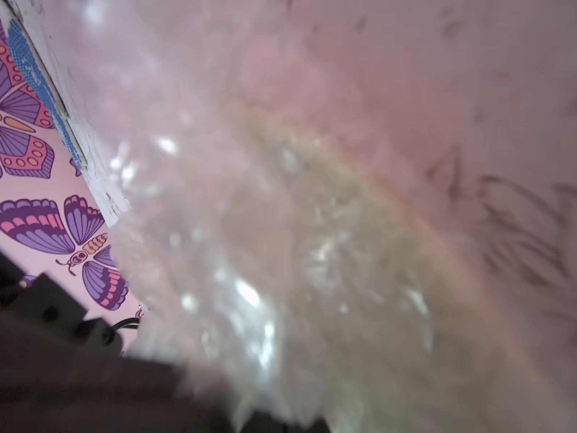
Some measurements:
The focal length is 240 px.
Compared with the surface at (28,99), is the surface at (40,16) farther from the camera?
no
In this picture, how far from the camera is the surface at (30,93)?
roughly 43.6 cm
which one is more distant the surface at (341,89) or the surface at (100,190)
the surface at (100,190)
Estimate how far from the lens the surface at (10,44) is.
roughly 32.1 cm
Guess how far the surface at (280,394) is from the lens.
roughly 6.7 cm
